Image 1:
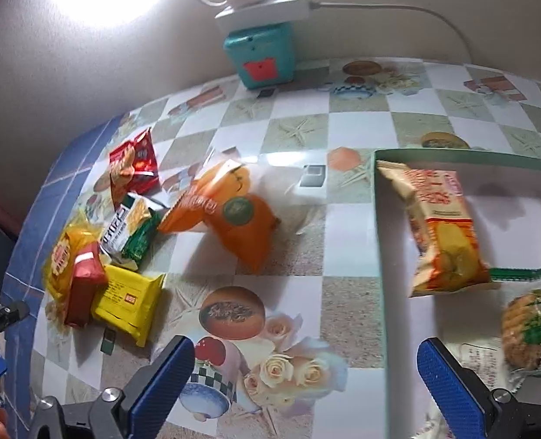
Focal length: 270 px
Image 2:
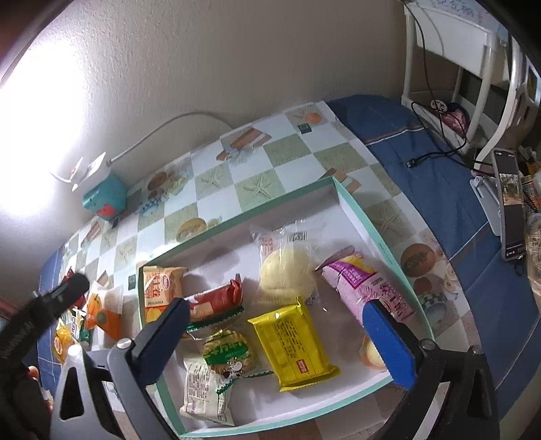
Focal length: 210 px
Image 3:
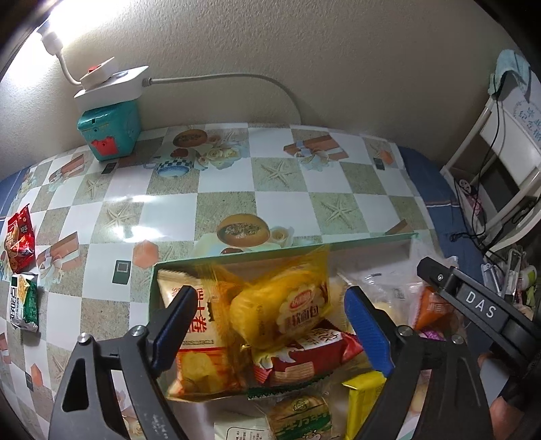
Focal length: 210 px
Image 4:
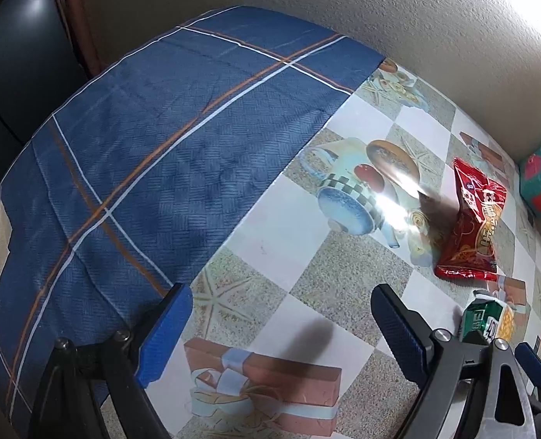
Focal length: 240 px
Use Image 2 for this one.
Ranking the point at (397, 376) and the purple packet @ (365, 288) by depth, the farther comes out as the purple packet @ (365, 288).
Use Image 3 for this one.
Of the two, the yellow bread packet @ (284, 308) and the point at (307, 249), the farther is the point at (307, 249).
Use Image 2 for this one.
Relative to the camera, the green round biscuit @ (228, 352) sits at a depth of 17.9 cm.
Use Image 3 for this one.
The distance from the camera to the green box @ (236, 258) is 16.9 cm.
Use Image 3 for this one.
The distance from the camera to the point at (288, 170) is 26.9 cm.
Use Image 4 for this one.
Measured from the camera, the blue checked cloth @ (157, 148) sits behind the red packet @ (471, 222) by 4.1 cm.
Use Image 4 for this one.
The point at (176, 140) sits 17.1 cm from the camera.
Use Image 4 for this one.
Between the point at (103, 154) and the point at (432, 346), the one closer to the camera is the point at (432, 346).
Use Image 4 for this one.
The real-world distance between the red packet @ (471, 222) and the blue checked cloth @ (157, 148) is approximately 24.4 cm.
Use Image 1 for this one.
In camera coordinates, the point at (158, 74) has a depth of 40.5 cm.
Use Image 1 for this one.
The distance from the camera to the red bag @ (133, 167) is 29.0 cm.
